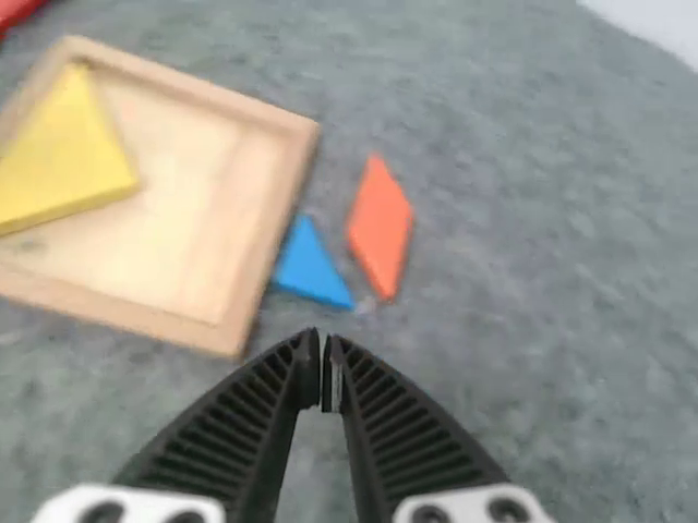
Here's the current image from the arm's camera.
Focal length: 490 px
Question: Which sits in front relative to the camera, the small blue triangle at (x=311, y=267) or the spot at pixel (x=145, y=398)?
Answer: I'd say the spot at pixel (x=145, y=398).

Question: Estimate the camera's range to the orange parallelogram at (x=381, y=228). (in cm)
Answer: 21.9 cm.

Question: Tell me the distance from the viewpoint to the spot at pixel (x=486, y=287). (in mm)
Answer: Depth: 232 mm.

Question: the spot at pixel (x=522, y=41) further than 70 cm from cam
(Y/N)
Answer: N.

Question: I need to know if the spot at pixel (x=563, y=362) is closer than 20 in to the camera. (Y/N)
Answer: Y.

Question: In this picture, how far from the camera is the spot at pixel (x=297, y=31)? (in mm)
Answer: Close to 269 mm.

